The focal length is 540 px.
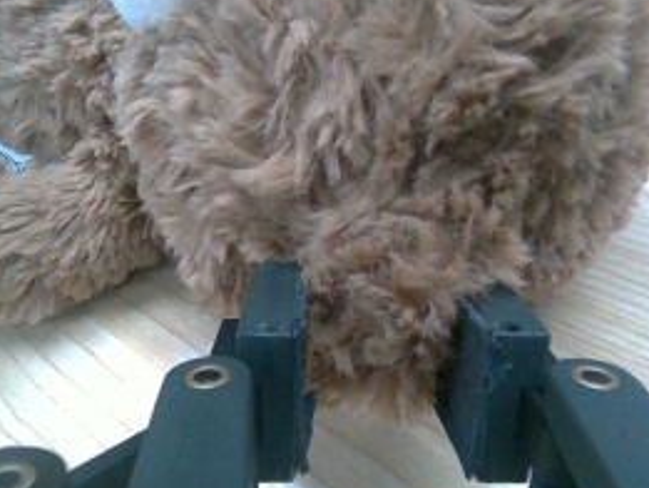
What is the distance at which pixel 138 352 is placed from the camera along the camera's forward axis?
164mm

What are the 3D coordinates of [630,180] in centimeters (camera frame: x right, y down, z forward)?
(5.1, -1.1, 9.1)

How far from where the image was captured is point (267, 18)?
0.09 meters

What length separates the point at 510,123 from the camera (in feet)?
0.28

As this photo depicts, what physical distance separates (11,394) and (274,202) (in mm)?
123

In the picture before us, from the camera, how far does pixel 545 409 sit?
0.229 ft

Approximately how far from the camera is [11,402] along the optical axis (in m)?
0.16

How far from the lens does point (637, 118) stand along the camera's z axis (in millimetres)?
86

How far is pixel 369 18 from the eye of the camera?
3.40 inches

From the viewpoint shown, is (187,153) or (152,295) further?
(152,295)

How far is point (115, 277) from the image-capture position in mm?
181

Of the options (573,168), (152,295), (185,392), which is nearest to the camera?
(185,392)

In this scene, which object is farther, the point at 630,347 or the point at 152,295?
the point at 152,295

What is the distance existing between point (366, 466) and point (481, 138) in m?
0.08

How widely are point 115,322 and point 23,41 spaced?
96 mm

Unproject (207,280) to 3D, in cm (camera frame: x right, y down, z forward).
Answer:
(-2.4, 0.7, 11.0)

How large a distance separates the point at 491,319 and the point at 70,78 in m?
0.15

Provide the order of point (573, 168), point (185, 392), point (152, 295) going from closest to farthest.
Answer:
point (185, 392), point (573, 168), point (152, 295)

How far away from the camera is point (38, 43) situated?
0.573ft

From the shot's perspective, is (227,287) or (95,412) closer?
(227,287)

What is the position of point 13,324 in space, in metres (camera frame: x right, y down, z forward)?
(-0.101, 0.026, 0.174)

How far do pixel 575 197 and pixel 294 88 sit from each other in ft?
0.16

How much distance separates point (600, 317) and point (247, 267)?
95 mm
